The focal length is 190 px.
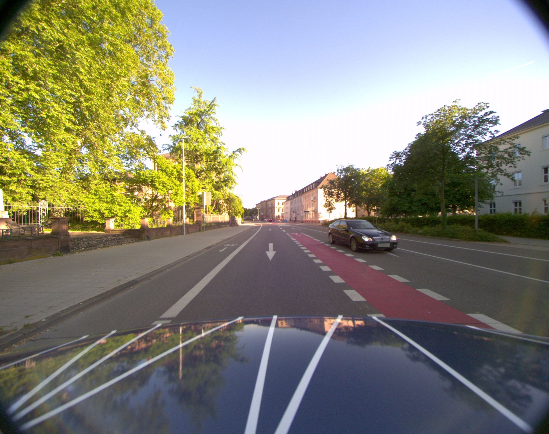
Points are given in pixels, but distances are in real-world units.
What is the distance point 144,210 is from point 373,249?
17.5 m

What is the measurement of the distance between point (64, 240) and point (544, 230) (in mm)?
27053

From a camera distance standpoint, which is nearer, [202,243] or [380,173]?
[202,243]

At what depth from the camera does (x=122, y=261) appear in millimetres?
7271

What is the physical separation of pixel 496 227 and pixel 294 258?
61.7ft

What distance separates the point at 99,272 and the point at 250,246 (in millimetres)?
6889

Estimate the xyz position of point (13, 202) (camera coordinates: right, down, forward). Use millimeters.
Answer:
(-20175, -1272, 14837)

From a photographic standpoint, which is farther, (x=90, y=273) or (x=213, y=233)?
(x=213, y=233)

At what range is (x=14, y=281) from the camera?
490cm

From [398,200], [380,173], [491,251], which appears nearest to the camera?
[491,251]

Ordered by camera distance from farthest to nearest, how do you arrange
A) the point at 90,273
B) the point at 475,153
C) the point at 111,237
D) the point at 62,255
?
the point at 475,153 → the point at 111,237 → the point at 62,255 → the point at 90,273

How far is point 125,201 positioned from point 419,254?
19.1m

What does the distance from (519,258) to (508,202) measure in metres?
32.0

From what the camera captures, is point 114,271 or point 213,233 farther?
point 213,233

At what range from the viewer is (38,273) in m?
5.65

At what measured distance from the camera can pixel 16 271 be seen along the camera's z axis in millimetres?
5715

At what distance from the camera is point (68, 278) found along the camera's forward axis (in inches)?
205

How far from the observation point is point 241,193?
127 feet

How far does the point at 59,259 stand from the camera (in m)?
7.30

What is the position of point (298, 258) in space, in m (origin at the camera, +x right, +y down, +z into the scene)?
(0.93, 1.59, 7.88)

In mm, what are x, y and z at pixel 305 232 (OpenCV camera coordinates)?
(3197, 1451, 20847)

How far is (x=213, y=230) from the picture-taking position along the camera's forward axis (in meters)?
25.1

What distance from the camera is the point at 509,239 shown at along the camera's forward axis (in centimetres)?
1361
